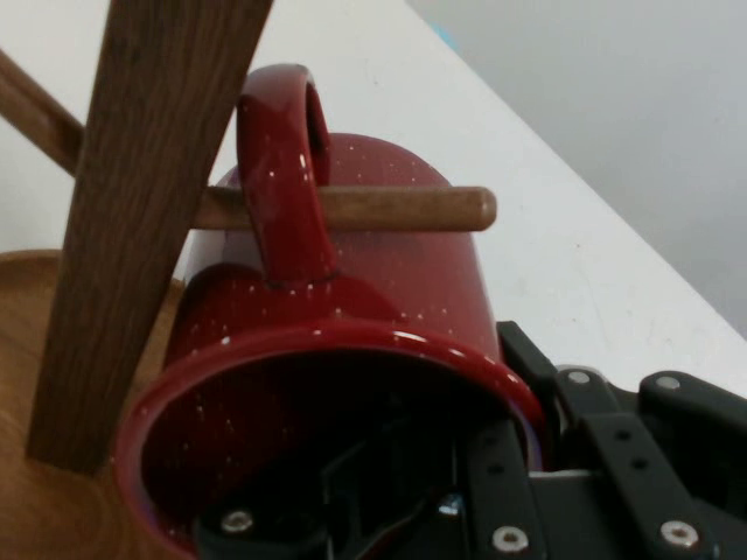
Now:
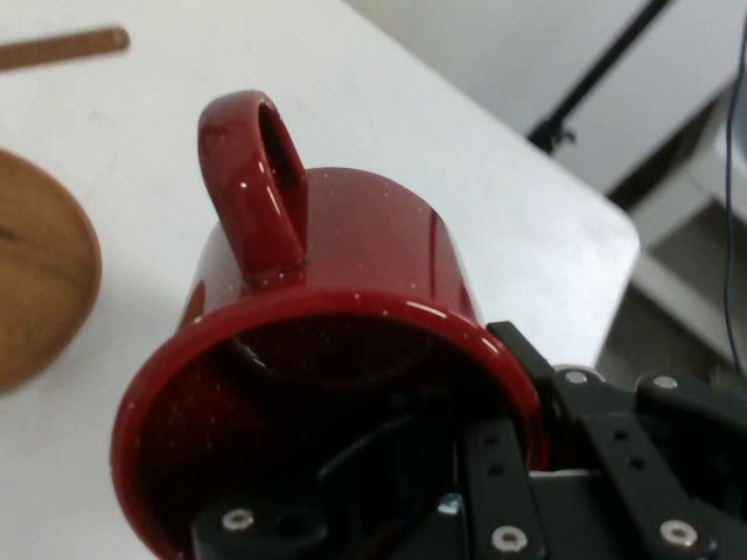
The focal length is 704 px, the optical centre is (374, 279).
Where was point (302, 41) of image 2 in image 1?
[527, 212]
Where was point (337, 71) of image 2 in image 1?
[564, 253]
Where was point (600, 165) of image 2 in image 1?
out of view
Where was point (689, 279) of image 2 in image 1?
out of view
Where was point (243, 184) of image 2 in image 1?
moved
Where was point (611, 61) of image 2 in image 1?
out of view
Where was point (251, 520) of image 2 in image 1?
on the gripper
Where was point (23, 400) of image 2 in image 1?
out of view
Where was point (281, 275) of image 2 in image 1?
moved
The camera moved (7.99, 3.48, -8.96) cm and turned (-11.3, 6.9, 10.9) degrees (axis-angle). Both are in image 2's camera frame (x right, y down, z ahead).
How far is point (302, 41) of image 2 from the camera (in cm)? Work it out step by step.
Same point in image 1: (527, 212)
Lens distortion: small
Without the rotation = (527, 212) rotated by (11.3, -6.9, -10.9) degrees = (416, 50)
Disparity in x = 416 − 302 = 114 px
Pixels from centre = 416 − 374 = 42 px
Depth = (focal length × move right − pixels from centre × move ahead) / disparity = (704 × 7.99 − 42 × (-8.96)) / 114 = (5624.96 − (-376.32)) / 114 = 6001.28 / 114 = 52.6 cm
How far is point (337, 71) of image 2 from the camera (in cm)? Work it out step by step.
Same point in image 1: (564, 253)
Lens distortion: small
Without the rotation = (564, 253) rotated by (11.3, -6.9, -10.9) degrees = (459, 86)
Disparity in x = 459 − 337 = 122 px
Pixels from centre = 459 − 374 = 85 px
Depth = (focal length × move right − pixels from centre × move ahead) / disparity = (704 × 7.99 − 85 × (-8.96)) / 122 = (5624.96 − (-761.6)) / 122 = 6386.56 / 122 = 52.3 cm
